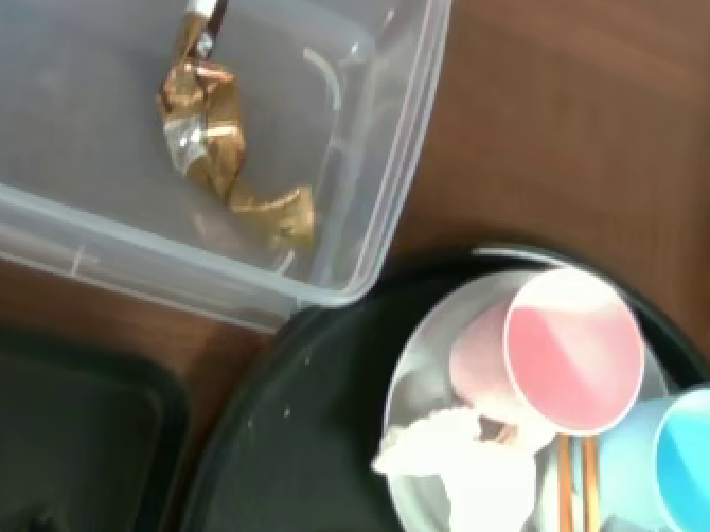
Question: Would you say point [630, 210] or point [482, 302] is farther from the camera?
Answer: point [630, 210]

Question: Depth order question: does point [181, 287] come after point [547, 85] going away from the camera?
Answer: No

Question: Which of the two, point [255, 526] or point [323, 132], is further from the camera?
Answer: point [323, 132]

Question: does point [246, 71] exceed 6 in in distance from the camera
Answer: Yes

